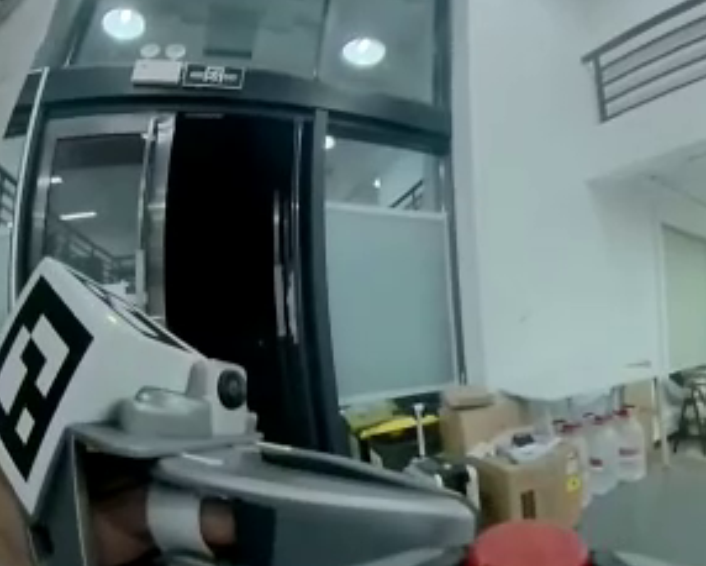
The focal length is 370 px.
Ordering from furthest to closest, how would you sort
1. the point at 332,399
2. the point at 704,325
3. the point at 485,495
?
1. the point at 704,325
2. the point at 332,399
3. the point at 485,495

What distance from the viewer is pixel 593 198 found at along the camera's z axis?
2715mm

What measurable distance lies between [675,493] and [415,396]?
1873 millimetres

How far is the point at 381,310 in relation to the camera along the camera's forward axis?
98.18 inches

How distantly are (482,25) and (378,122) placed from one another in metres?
1.17

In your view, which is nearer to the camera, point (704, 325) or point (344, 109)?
point (344, 109)

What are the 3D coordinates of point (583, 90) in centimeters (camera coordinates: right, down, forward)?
(184.7, -187.0, 283.5)

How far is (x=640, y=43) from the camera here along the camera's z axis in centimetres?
234.7

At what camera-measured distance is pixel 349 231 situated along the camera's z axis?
2509mm

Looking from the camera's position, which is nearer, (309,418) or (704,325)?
(309,418)

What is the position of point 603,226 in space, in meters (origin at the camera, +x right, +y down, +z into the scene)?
(2.053, -0.595, 2.718)

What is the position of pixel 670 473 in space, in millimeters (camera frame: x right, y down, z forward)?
(2103, 1305, 1673)

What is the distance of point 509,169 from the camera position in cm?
249.7

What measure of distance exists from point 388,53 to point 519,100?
1.04 meters

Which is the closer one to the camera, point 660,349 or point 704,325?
point 660,349

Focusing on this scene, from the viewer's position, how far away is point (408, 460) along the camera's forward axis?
197.4 cm

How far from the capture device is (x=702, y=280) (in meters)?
3.39

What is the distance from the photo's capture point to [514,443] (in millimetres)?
1632

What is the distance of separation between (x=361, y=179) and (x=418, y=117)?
0.58 meters

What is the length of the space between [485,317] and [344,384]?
0.99 metres

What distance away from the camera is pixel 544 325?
94.86 inches

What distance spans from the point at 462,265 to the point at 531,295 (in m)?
0.54

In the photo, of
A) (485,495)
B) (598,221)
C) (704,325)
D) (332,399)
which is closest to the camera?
(485,495)
